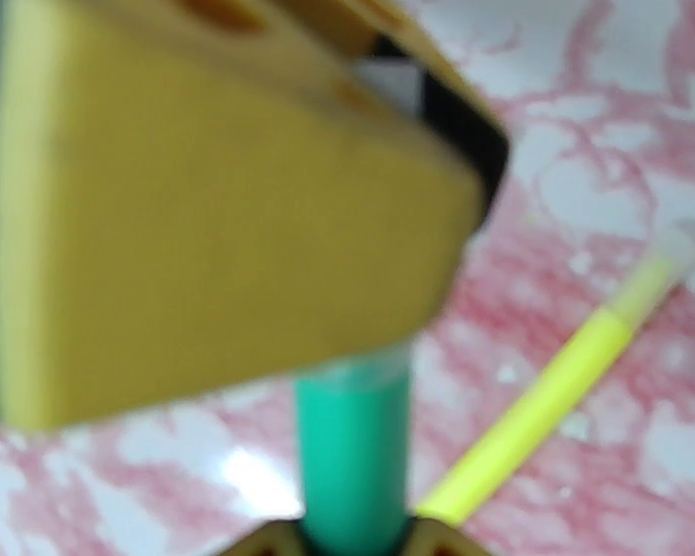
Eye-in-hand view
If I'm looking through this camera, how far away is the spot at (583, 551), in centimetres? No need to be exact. Close to 20 centimetres.
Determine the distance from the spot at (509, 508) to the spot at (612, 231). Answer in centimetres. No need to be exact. Close to 10 centimetres.
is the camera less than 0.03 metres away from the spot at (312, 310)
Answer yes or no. no
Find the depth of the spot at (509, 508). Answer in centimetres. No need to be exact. Depth: 21 centimetres.
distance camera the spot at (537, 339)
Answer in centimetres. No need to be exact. I'd estimate 22 centimetres.
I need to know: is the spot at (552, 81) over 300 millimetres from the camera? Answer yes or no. no
